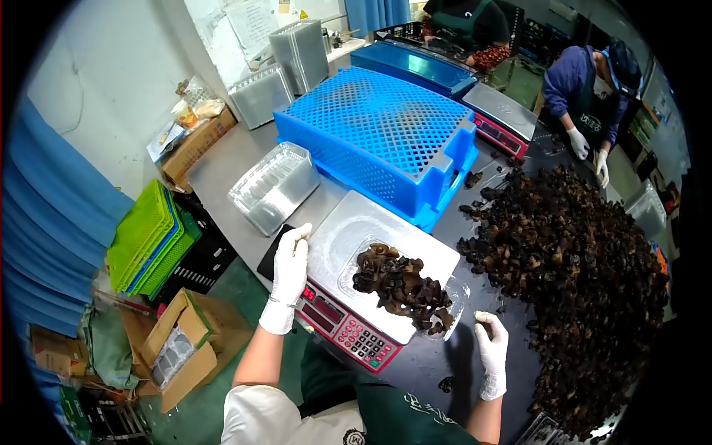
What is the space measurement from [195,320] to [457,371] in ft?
3.341

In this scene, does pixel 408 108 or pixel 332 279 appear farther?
pixel 408 108

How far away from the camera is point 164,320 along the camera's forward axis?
740 mm

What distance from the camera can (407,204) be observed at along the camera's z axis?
0.525 m

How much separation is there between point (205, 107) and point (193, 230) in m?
0.680

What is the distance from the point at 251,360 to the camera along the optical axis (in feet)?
1.009

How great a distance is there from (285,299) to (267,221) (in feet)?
0.990

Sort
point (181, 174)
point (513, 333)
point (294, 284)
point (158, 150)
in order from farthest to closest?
point (181, 174), point (158, 150), point (513, 333), point (294, 284)

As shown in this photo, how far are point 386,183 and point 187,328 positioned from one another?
1.058 m

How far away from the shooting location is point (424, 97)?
1.860 ft

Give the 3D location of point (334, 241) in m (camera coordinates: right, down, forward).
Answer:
(-0.027, 0.032, 0.478)

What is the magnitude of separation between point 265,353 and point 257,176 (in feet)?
1.524

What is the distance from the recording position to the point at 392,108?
55.7 centimetres

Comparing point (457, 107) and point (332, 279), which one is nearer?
point (332, 279)

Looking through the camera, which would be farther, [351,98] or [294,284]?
[351,98]

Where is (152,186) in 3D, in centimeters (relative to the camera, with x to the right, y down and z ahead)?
(-109.9, -22.2, 91.6)

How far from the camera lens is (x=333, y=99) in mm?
603

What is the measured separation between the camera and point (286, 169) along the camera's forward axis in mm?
597

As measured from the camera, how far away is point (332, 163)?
24.81 inches

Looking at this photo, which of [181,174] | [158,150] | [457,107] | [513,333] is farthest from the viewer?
[181,174]

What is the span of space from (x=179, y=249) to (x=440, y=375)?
4.169 feet

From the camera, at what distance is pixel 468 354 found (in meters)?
0.419

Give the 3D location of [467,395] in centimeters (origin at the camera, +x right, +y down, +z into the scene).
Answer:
(28.6, 40.5, 37.5)
